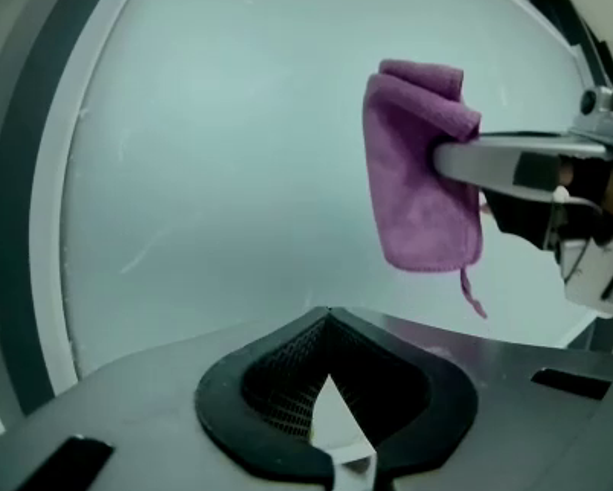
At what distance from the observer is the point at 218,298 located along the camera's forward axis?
0.29 meters

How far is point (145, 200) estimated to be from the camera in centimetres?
25.5

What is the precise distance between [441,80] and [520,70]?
652mm

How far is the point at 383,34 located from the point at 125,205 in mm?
478

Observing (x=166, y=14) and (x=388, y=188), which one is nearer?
(x=388, y=188)

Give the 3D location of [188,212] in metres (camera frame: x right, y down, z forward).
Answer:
(-0.145, -0.036, 0.267)

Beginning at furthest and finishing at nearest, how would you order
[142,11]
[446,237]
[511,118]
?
1. [511,118]
2. [142,11]
3. [446,237]

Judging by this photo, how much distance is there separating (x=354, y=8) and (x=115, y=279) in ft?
1.84

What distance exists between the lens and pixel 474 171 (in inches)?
3.99

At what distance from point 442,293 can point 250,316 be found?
294mm

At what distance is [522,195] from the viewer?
0.09 metres

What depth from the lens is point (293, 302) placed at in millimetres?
303

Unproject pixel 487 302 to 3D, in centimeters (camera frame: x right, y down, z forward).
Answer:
(33.6, 12.4, 37.3)

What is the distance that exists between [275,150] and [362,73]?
18.6 centimetres

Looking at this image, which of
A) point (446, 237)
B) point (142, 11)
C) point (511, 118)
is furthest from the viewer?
point (511, 118)

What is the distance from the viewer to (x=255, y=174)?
0.901 feet

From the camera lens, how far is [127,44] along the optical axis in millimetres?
212

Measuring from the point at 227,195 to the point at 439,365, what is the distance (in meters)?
0.27

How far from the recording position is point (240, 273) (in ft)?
0.94

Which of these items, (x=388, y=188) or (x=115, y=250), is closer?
(x=388, y=188)

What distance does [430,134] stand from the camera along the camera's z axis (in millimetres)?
119

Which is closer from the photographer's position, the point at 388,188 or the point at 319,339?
the point at 319,339

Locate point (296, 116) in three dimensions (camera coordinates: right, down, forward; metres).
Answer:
(-0.015, -0.170, 0.273)
